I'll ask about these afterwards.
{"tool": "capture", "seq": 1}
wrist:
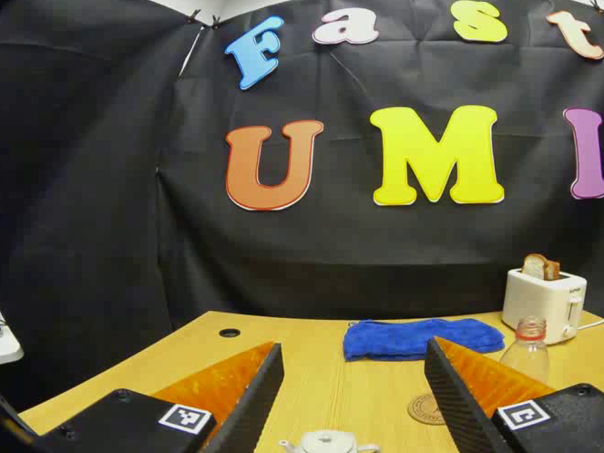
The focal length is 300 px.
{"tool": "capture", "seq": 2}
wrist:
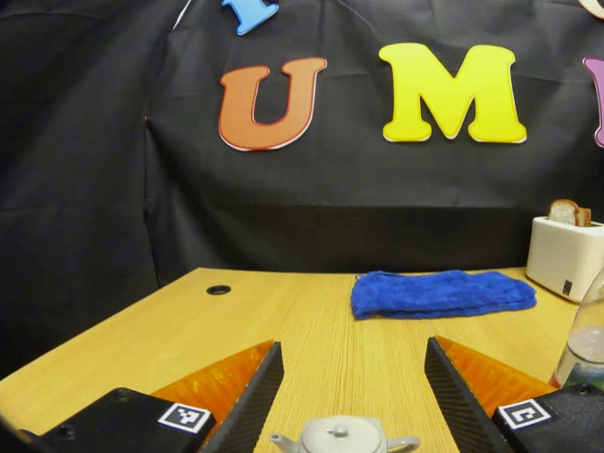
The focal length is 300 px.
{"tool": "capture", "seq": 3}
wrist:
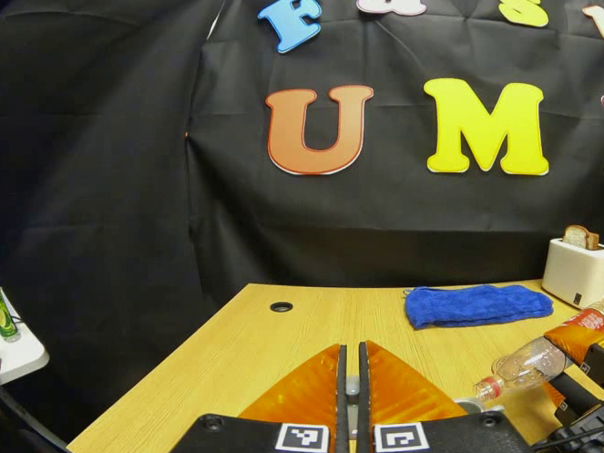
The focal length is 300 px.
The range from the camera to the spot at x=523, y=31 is 50.4 centimetres.
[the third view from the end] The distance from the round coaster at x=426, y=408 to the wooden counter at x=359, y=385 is 12.7 centimetres.
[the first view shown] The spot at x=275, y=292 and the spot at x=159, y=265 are 43.0 centimetres apart.
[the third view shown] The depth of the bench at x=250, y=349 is 45.9 centimetres.
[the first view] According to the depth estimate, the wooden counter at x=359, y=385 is 40.9 centimetres from the camera.
